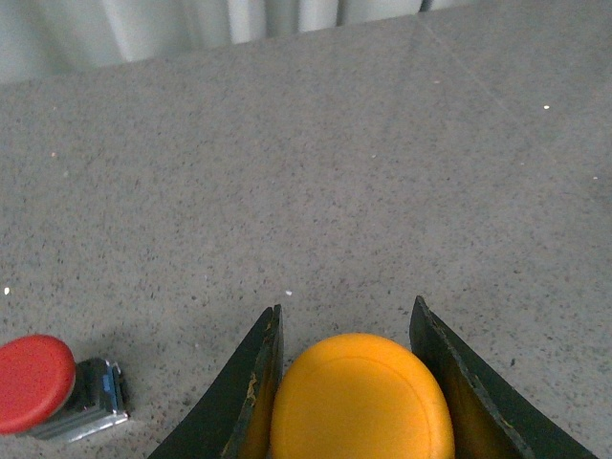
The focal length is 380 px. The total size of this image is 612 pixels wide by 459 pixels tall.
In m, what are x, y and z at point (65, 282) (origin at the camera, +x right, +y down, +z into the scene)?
(-0.160, 0.031, 0.252)

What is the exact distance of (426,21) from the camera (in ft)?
1.555

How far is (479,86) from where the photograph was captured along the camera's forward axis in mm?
402

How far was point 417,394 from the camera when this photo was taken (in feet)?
0.239

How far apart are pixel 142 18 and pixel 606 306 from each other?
0.462 metres

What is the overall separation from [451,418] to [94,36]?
439mm

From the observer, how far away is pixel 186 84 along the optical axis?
379mm

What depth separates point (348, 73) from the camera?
1.327 feet

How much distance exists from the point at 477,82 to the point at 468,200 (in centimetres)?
17.3

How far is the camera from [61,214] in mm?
282

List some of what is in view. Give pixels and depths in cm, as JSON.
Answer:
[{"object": "yellow cap", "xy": [360, 396], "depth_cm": 7.3}, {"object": "red-capped button", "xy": [33, 382], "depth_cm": 14.9}]

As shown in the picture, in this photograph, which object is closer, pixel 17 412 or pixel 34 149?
pixel 17 412

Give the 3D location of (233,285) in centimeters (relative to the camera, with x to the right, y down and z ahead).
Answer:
(-4.9, 3.4, 25.8)

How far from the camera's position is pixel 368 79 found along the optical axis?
0.400m

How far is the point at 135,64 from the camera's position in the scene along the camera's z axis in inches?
15.47

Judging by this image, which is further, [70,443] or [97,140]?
[97,140]

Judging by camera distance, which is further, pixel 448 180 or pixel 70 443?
pixel 448 180

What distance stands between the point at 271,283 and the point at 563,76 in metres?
0.407
